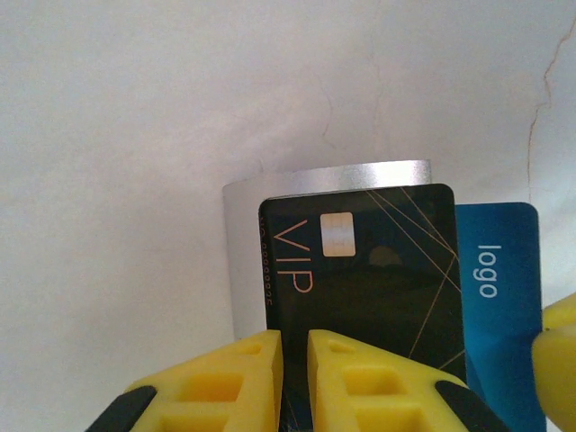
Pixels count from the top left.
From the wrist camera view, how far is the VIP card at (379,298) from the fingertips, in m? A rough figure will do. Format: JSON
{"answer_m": 0.03}
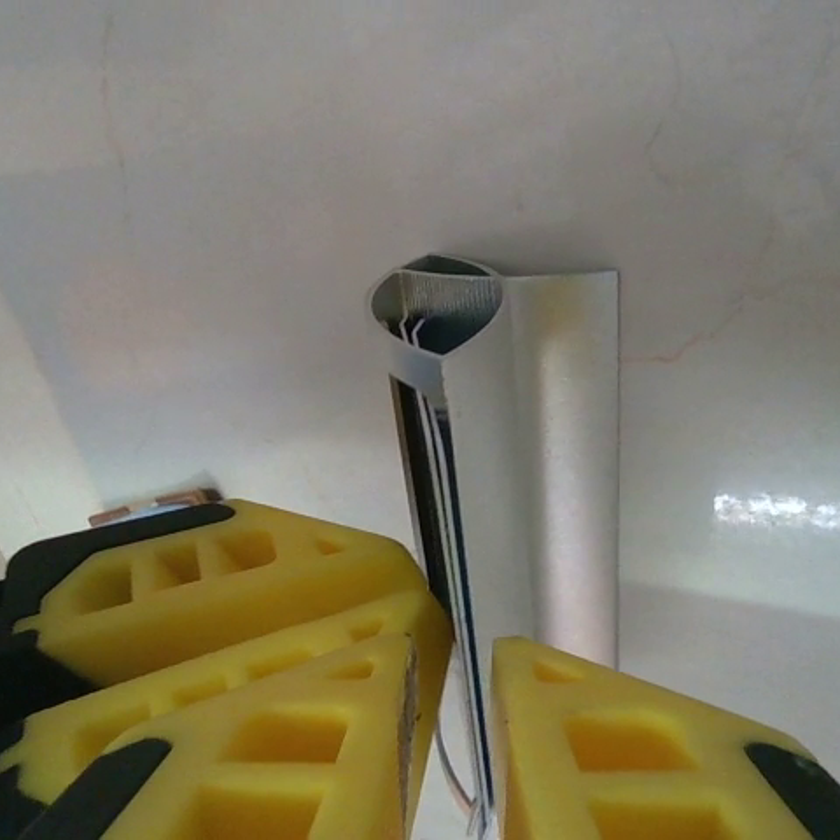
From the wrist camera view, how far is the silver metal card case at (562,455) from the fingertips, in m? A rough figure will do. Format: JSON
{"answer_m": 0.05}
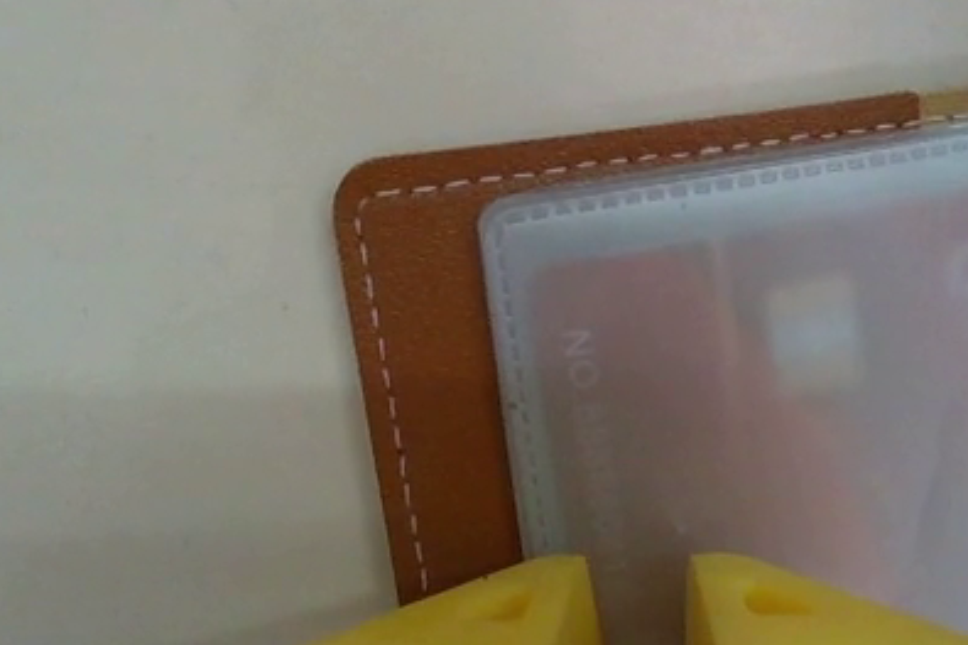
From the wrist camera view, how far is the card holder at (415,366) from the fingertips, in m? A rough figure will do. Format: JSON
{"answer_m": 0.03}
